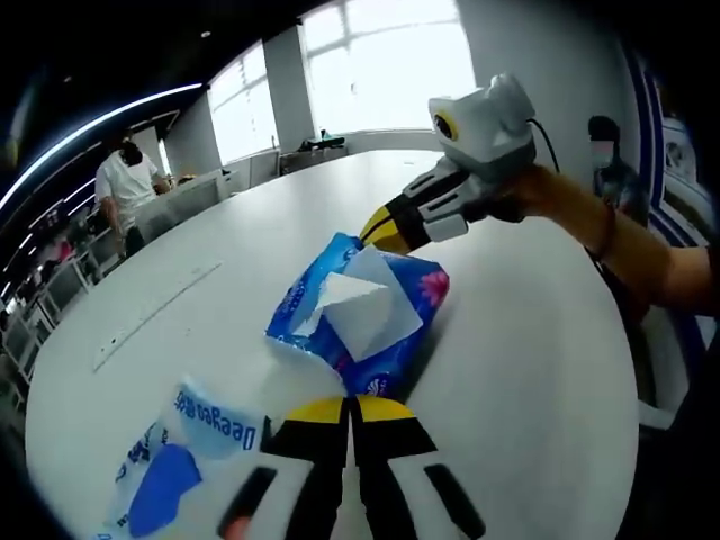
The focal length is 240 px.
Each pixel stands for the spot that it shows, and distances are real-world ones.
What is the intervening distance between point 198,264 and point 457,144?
443 mm

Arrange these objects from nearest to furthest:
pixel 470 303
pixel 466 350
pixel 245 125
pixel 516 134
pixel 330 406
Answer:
pixel 330 406 → pixel 516 134 → pixel 466 350 → pixel 470 303 → pixel 245 125

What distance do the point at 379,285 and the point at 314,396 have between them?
0.093m

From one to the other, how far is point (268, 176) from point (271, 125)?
3.226 ft

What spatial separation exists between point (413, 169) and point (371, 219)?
71.6 cm

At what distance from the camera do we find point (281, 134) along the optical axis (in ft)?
8.280

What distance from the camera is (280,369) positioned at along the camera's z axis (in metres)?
0.180

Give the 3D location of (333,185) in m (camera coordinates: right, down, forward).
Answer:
(-0.074, -0.314, 0.701)

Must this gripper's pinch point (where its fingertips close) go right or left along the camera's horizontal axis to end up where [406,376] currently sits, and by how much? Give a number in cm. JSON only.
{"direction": "right", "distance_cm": 3.9}

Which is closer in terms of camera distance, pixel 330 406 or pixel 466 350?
pixel 330 406

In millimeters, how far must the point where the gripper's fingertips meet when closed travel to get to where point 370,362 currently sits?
19

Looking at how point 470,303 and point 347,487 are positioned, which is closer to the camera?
point 347,487

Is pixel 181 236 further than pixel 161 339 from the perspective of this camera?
Yes

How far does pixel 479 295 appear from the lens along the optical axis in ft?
0.725

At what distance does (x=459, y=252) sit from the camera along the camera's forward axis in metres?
0.290

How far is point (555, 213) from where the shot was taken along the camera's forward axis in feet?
0.499

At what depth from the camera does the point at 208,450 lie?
0.349 ft

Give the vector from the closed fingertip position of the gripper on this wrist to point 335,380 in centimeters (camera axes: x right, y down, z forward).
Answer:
(-1.3, 2.1, 4.4)

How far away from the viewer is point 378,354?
0.143 m

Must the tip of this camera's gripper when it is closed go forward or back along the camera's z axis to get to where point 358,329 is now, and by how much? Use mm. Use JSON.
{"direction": "forward", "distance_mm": 19}

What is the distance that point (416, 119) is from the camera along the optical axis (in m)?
1.718

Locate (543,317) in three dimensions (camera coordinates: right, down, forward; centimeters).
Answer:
(18.3, 3.2, 17.9)

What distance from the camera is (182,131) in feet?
10.630

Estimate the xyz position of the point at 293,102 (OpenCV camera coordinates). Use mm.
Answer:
(-771, -2194, 2176)

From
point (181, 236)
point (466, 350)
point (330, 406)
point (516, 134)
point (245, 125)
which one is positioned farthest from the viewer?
point (245, 125)

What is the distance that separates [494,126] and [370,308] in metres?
0.156

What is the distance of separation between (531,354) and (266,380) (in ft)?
0.722
